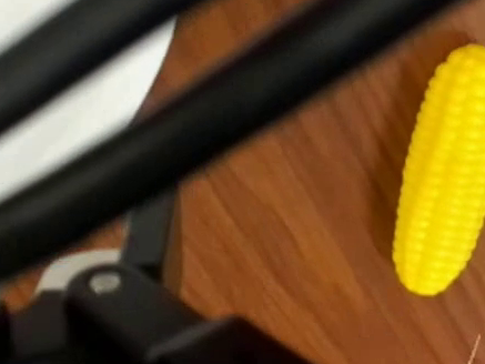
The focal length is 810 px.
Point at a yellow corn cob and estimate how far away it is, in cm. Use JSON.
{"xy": [467, 108], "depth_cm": 26.5}
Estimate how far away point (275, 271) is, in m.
0.309
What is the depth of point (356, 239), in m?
0.304
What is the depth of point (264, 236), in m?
0.305
